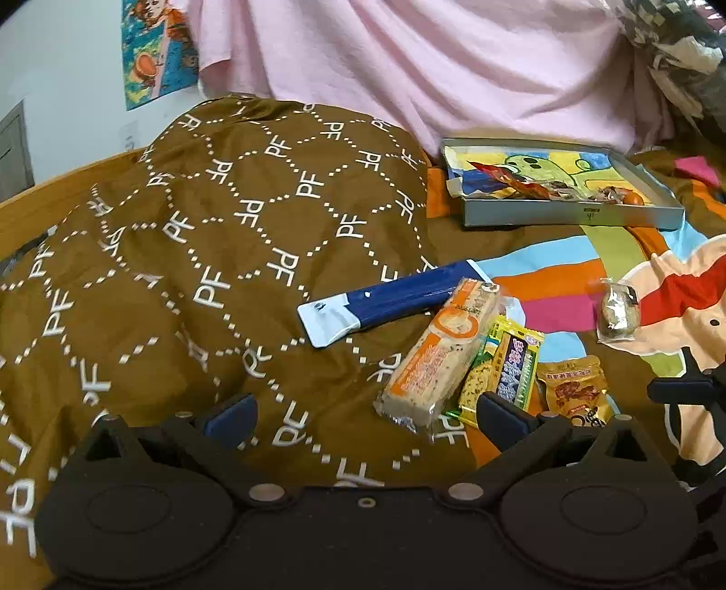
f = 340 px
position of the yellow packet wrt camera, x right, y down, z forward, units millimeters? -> (105, 38, 239)
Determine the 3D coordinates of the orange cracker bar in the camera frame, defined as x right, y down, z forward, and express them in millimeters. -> (46, 25, 216)
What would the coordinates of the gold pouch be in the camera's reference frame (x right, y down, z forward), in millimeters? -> (163, 62, 226)
